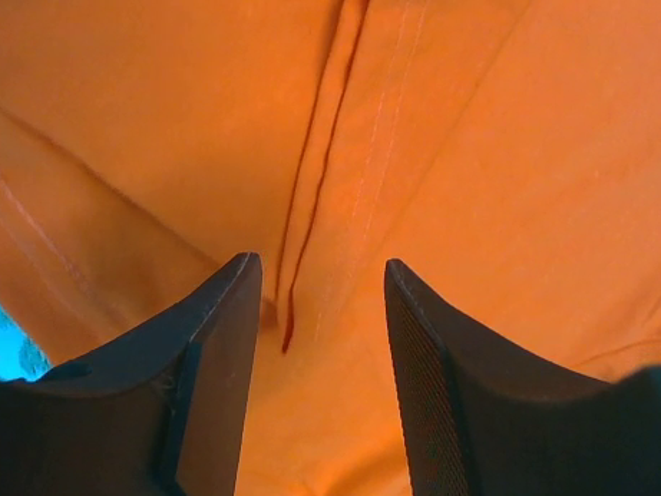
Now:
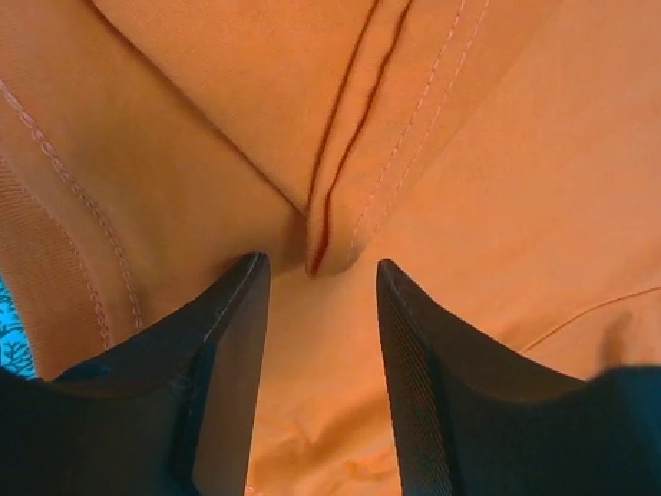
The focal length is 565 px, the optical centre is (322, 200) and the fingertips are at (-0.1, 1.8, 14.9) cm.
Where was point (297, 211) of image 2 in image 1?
[268, 303]
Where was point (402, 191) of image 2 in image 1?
[351, 278]
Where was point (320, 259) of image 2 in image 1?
[289, 339]
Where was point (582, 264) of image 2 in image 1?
[550, 326]
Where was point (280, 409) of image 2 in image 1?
[287, 470]
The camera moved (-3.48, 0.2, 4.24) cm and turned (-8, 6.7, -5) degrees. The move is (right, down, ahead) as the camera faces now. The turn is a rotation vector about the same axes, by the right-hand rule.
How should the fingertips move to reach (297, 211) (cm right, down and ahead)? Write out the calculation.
In image 1: (268, 303)
Lens distortion: small
With the camera's turn undone = (268, 303) rotated by (8, -6.7, 5) degrees = (196, 216)
Disparity in x = 196 - 297 = -101 px
Pixels from centre = 196 - 322 = -126 px
Depth = (focal length * move right - pixels from centre * move ahead) / disparity = (565 * (-3.48) - (-126) * 4.24) / (-101) = (-1966.2 - (-534.24)) / (-101) = -1431.96 / (-101) = 14.2 cm
Right of the camera = (x - centre x) * depth / focal length = (297 - 322) * 14.2 / 565 = -0.6 cm
Down from the camera = (y - centre y) * depth / focal length = (211 - 200) * 14.2 / 565 = 0.3 cm
Offset = (right, down, depth) - fingertips = (-0.6, 0.3, 14.2) - (-0.1, 1.8, 14.9) = (-0.5, -1.5, -0.7) cm
Between the fingers? maybe
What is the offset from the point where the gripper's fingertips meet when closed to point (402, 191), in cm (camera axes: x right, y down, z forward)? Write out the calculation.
In image 1: (351, 278)
Lens distortion: small
With the camera's turn undone = (351, 278) rotated by (8, -6.7, 5) degrees = (281, 198)
Disparity in x = 281 - 402 = -121 px
Pixels from centre = 281 - 322 = -41 px
Depth = (focal length * move right - pixels from centre * move ahead) / disparity = (565 * (-3.48) - (-41) * 4.24) / (-121) = (-1966.2 - (-173.84)) / (-121) = -1792.36 / (-121) = 14.8 cm
Right of the camera = (x - centre x) * depth / focal length = (402 - 322) * 14.8 / 565 = 2.1 cm
Down from the camera = (y - centre y) * depth / focal length = (191 - 200) * 14.8 / 565 = -0.2 cm
Offset = (right, down, depth) - fingertips = (2.1, -0.2, 14.8) - (-0.1, 1.8, 14.9) = (2.2, -2.0, -0.1) cm
Between the fingers? no
